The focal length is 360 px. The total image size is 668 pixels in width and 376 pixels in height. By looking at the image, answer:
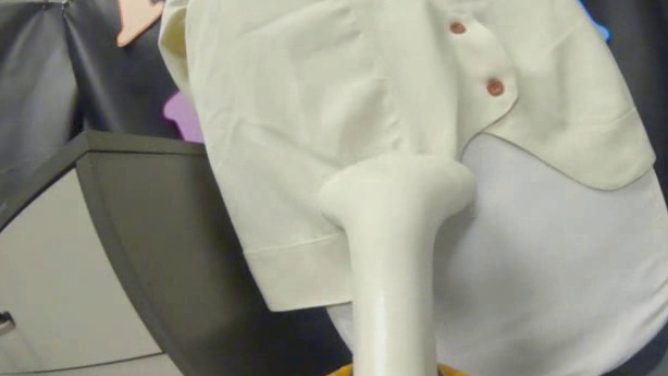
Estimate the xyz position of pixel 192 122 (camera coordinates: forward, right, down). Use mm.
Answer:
(756, -326, -173)

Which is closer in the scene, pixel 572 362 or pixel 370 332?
pixel 370 332

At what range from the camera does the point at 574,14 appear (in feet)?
0.871

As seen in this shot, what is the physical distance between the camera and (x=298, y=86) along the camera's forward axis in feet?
1.028

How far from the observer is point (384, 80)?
0.302m

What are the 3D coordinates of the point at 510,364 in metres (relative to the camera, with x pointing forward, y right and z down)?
(0.272, 0.164, 0.194)

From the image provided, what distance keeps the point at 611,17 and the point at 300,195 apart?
0.843 metres

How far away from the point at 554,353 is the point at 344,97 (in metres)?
0.345

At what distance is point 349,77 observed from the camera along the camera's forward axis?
0.308 meters

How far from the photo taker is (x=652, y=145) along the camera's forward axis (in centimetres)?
56.9

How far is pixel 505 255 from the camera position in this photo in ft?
0.904

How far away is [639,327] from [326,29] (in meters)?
0.473

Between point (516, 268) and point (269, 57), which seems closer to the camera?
point (516, 268)

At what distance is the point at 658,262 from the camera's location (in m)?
0.243

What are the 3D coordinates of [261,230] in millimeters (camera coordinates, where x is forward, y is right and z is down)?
(309, -65, 41)

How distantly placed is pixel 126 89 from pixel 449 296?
90.4 centimetres

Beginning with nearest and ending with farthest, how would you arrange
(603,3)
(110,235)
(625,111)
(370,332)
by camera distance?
(370,332) → (110,235) → (625,111) → (603,3)

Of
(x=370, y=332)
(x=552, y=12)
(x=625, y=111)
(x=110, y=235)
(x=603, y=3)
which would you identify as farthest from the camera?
(x=603, y=3)

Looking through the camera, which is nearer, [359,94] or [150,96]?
[359,94]

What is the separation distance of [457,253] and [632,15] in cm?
83.7

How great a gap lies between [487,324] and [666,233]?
22.5 cm

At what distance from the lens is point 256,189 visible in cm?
30.9

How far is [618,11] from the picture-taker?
538mm
